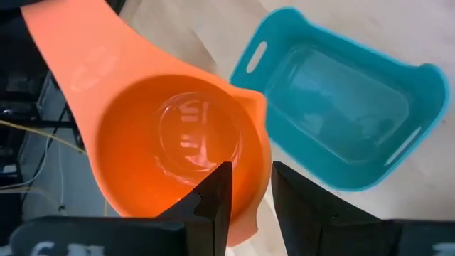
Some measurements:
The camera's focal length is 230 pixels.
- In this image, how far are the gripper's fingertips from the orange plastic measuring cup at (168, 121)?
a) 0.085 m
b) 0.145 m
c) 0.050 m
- c
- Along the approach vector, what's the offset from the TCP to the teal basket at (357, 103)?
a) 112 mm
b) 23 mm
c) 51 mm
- a
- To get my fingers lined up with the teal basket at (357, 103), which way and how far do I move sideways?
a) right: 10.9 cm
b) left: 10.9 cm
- a
